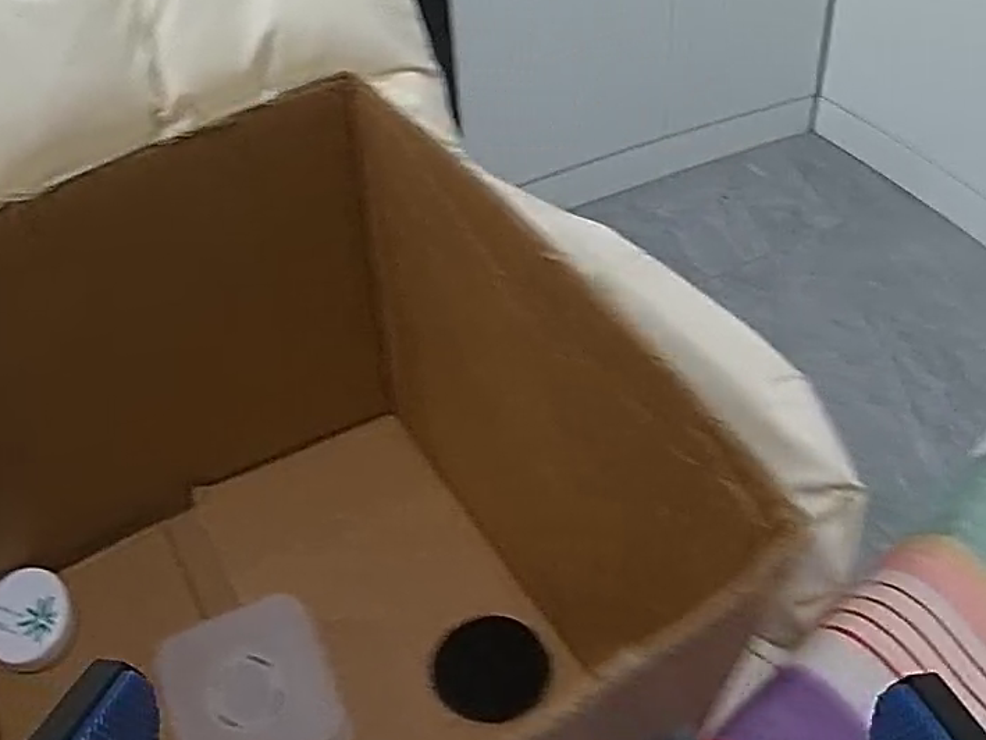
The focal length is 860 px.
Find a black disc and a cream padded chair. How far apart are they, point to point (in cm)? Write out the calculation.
Black disc: pixel (493, 668), depth ~ 38.8 cm
Cream padded chair: pixel (61, 10), depth ~ 42.6 cm
Gap across the image ~ 45.2 cm
Depth gap = 42.6 - 38.8 = 3.8 cm
Total distance = sqrt(gap across the image**2 + depth gap**2) = sqrt(45.2**2 + 3.8**2) = 45.4 cm
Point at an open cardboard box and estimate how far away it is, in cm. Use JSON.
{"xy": [173, 344], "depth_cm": 37.9}
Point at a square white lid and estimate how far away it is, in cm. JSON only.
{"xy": [252, 696], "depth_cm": 35.3}
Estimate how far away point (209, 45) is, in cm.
47.2
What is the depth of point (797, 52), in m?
1.365
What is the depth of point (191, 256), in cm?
35.5
